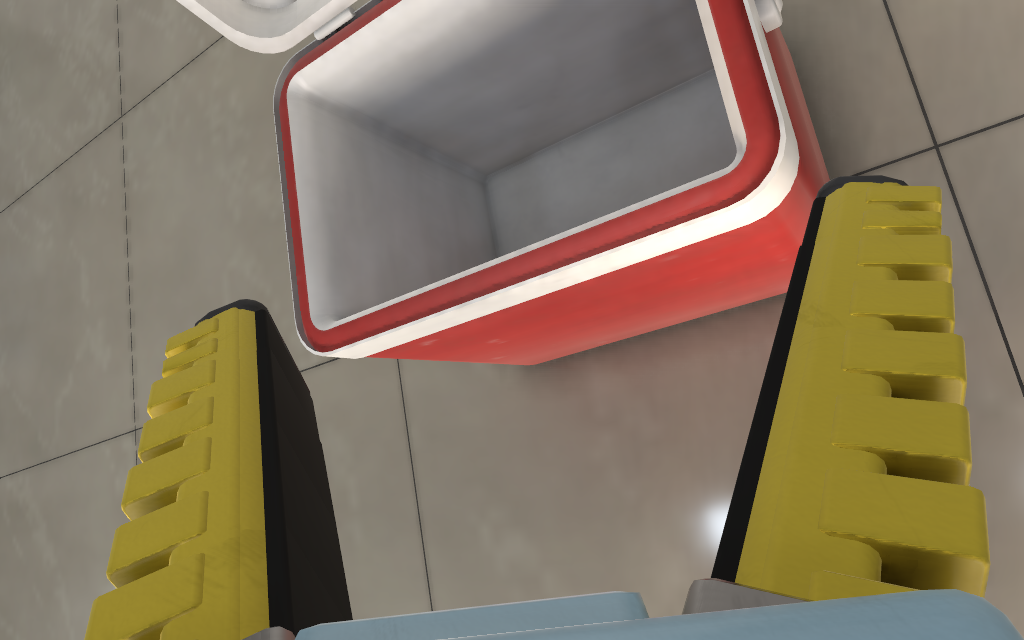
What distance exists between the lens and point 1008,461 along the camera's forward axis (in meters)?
0.510

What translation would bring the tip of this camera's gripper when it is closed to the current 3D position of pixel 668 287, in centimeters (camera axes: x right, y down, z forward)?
(10.9, -2.0, 36.0)

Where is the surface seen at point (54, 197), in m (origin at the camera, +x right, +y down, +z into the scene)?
(-0.950, -0.254, 1.425)

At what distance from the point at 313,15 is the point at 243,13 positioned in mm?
67

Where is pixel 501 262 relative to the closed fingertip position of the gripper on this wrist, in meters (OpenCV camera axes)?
(-0.011, -0.033, 0.288)

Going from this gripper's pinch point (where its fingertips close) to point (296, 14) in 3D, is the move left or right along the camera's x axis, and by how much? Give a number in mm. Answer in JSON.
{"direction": "left", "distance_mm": 178}

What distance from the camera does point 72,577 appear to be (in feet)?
4.011

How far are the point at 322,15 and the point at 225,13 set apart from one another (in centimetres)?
7.9

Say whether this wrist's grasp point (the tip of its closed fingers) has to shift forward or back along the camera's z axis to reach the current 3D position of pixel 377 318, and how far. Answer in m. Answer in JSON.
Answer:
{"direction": "forward", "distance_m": 0.341}

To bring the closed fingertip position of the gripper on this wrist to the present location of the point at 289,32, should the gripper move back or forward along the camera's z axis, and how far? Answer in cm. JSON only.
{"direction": "forward", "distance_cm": 40.8}

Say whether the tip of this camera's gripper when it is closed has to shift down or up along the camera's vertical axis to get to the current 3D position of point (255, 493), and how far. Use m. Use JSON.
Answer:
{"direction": "down", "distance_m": 0.026}

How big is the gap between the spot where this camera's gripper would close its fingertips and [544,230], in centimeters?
59.2

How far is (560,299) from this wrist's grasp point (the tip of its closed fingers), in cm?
33.5

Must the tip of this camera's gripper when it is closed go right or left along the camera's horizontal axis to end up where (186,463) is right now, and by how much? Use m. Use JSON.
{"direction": "left", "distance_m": 0.051}

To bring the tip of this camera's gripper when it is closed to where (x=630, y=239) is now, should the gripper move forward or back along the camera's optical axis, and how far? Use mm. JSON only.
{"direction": "forward", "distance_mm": 245}

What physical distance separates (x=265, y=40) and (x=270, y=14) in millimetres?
27

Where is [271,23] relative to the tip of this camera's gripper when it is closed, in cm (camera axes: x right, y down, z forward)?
(-20.1, -23.9, 41.9)

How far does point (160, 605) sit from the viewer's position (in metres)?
0.075

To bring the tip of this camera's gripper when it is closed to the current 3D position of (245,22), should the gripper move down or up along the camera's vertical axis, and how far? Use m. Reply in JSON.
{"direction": "up", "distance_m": 0.237}

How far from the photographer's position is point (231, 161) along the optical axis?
109.3 cm
